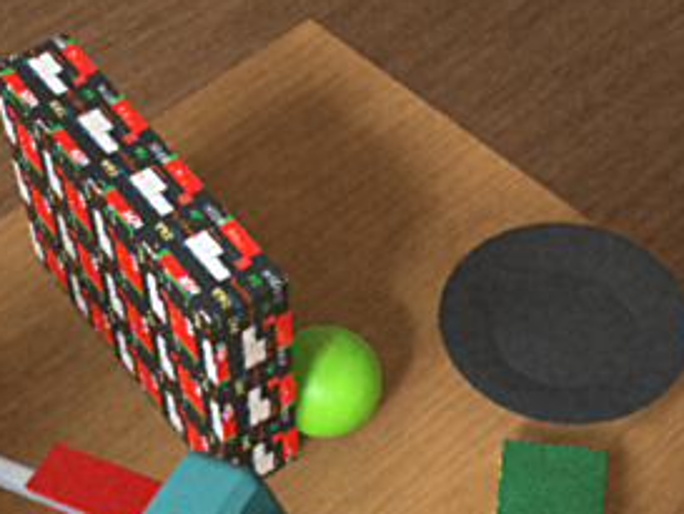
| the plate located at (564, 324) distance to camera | 1.18 m |
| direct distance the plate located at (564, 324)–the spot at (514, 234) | 0.08 m |
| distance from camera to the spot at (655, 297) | 1.18 m |
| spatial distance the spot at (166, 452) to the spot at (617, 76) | 1.45 m |
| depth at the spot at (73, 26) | 2.48 m |
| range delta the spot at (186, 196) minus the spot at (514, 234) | -0.21 m |
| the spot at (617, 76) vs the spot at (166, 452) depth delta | 1.30 m |
